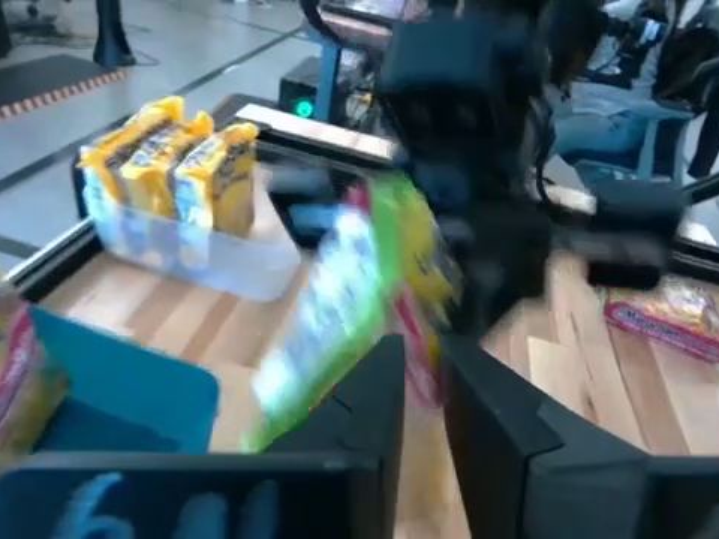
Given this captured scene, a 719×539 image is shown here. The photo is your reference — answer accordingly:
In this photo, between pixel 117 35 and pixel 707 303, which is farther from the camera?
pixel 117 35

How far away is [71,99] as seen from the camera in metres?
2.885

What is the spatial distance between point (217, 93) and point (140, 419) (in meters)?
3.354

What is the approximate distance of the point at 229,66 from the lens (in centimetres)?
381.7

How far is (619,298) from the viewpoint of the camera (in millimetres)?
487

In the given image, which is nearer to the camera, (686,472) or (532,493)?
(686,472)

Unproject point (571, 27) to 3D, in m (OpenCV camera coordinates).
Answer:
(0.108, -0.123, 0.240)

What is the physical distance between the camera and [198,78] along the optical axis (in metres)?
3.481

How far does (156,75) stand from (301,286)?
138.15 inches

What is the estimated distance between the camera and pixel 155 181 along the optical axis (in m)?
0.392

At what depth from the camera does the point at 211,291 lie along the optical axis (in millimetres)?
439

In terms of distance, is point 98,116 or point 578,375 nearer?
point 578,375

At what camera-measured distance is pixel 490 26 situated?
6.92 inches

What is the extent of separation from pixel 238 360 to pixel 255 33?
499.9cm

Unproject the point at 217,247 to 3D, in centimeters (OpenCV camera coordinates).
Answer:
(-11.6, -1.8, 40.6)

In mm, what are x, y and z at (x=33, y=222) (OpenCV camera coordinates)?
(-1253, -181, 1918)

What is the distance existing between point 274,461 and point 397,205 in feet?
0.405

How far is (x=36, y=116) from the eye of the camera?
2640 mm

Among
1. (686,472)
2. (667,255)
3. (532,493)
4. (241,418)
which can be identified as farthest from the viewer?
(241,418)

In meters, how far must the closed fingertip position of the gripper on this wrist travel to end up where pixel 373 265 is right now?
0.048

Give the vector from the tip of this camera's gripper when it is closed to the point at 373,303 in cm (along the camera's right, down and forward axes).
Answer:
(-1.1, -1.0, 3.8)

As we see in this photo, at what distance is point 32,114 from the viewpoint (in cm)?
264.5

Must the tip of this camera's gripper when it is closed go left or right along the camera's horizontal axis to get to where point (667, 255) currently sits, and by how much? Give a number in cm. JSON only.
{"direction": "right", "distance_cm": 10.9}

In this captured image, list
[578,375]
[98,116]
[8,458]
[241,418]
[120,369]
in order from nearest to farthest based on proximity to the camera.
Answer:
[8,458], [120,369], [241,418], [578,375], [98,116]

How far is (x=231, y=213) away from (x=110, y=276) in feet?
0.386

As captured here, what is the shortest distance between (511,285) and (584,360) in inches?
11.62

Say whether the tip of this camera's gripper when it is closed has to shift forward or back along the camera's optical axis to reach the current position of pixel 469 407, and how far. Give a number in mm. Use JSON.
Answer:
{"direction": "back", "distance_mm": 28}
